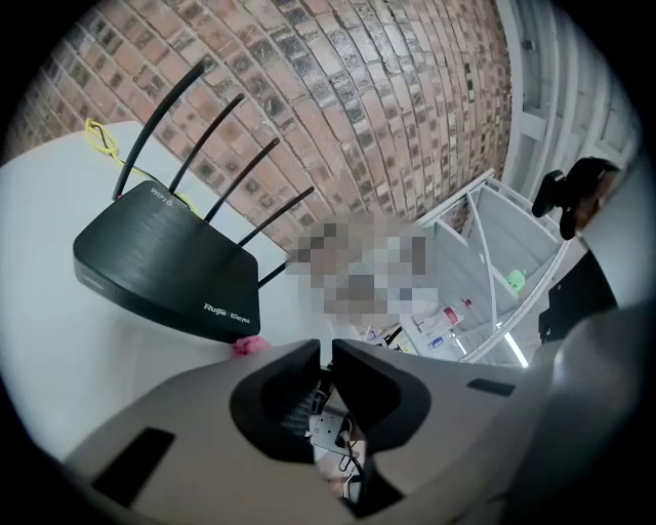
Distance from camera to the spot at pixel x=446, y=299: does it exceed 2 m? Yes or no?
No
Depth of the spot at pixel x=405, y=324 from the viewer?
Approximately 56.6 cm
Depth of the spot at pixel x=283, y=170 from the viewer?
Approximately 40.6 cm
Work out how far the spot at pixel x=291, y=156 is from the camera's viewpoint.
Approximately 38.5 cm
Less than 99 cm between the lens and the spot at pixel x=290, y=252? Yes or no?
Yes
